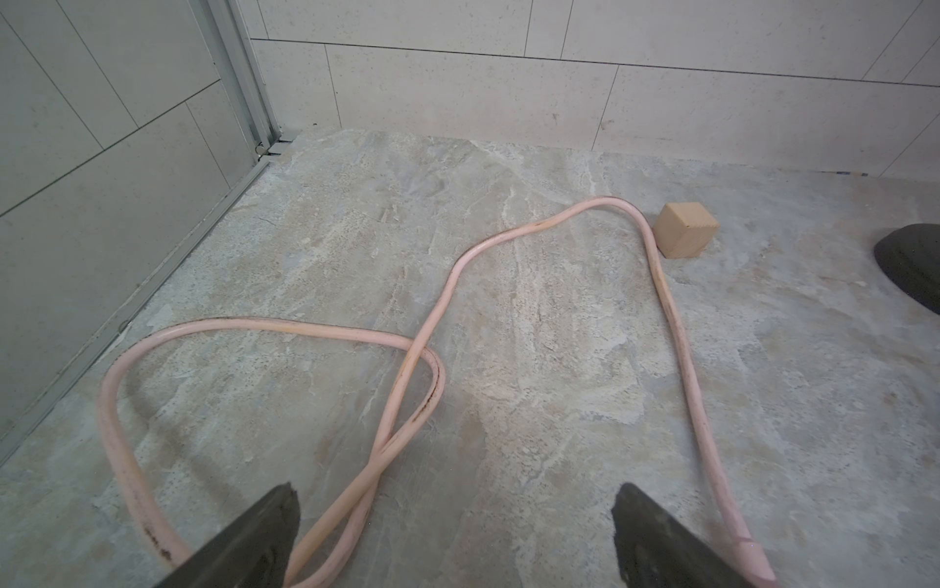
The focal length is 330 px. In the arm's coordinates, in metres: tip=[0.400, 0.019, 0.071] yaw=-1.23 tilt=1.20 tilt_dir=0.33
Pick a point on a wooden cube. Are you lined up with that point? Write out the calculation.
Wooden cube: pixel (687, 229)
Where the gripper would land if lowered straight down: (453, 537)
Error right in the picture ≈ 0.170 m
Error up in the picture ≈ 0.175 m
Picture right, in the arm's axes = (cos(yaw), sin(yaw)) = (cos(-1.23), sin(-1.23)) = (0.334, -0.942)
Picture up, in the arm's axes = (-sin(yaw), cos(yaw)) = (0.942, 0.334)
Move = error right × picture right + error up × picture up = 0.170 × (0.334, -0.942) + 0.175 × (0.942, 0.334) = (0.222, -0.102) m
Target = tip + move = (0.400, 0.019) + (0.222, -0.102) = (0.622, -0.083) m
Length of the move = √(0.222² + (-0.102)²) = 0.244 m
Lined up (within 0.02 m)? 0.244 ≥ 0.02, so no
